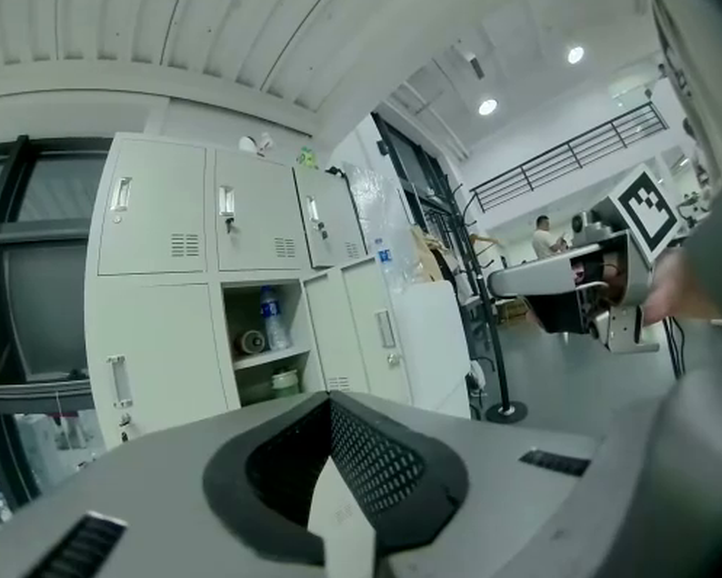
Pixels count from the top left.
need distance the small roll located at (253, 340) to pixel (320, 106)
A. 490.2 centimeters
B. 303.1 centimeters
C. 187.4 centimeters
C
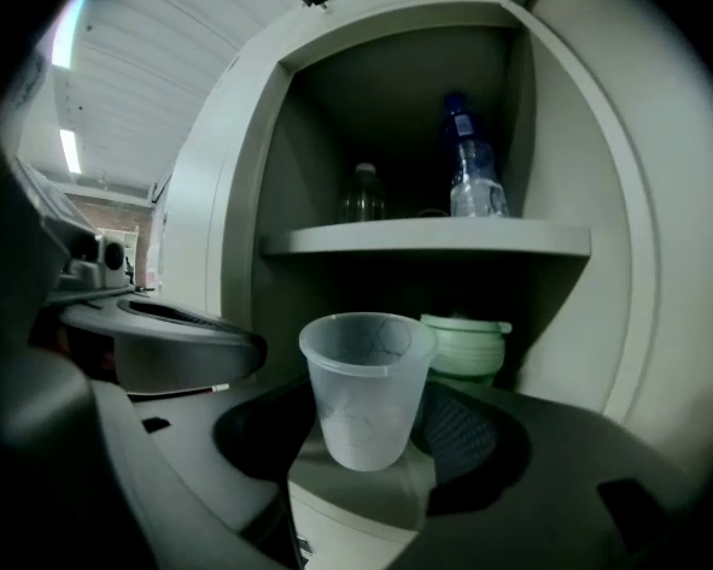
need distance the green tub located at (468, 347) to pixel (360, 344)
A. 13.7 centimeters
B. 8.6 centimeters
B
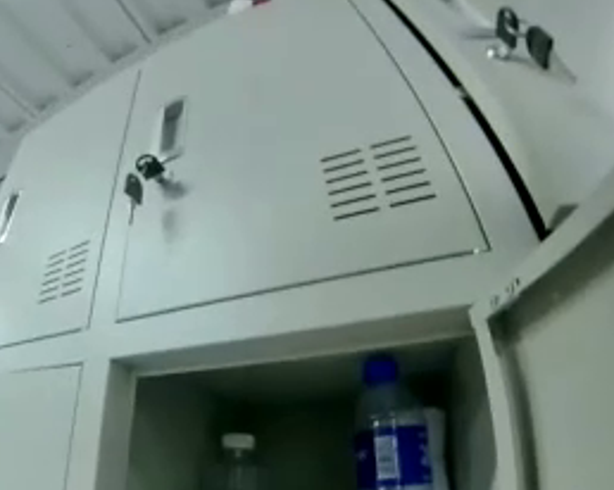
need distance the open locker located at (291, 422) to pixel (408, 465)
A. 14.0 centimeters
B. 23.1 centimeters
B
